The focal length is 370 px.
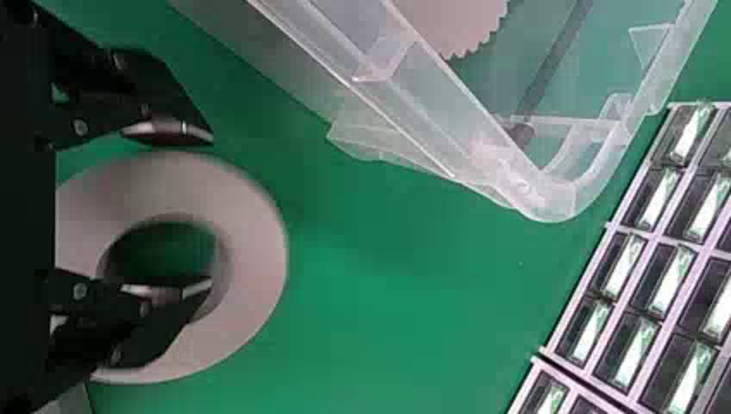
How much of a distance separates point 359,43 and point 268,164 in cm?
14.4

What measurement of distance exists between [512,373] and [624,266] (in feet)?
0.54

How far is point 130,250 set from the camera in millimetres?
188

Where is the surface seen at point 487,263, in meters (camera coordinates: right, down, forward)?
(0.107, 0.047, 0.334)

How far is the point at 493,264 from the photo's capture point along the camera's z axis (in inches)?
13.36

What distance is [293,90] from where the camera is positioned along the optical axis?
0.651 feet

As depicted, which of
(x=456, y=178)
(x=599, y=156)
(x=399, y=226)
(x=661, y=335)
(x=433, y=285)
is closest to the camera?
(x=456, y=178)

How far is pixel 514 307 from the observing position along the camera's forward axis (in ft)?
1.22

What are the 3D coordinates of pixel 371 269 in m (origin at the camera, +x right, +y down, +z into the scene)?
(0.003, 0.043, 0.270)

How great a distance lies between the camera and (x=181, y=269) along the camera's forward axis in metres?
0.20

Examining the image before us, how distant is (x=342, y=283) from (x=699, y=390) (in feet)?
1.04

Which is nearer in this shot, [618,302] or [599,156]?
[599,156]

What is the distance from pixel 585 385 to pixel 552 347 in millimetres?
48

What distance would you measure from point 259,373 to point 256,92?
177 mm

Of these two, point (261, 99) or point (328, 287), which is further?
point (328, 287)

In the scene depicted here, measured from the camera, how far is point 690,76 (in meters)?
0.44

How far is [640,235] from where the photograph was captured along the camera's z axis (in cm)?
39.3

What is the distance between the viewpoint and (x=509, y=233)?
1.115 ft

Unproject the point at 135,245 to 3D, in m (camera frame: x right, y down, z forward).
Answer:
(-0.118, 0.018, 0.189)

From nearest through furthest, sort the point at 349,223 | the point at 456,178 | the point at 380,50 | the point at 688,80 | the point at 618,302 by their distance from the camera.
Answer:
the point at 380,50 < the point at 456,178 < the point at 349,223 < the point at 618,302 < the point at 688,80

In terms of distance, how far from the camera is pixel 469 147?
0.10m

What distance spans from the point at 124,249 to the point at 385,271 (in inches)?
6.50

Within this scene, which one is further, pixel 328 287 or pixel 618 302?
pixel 618 302
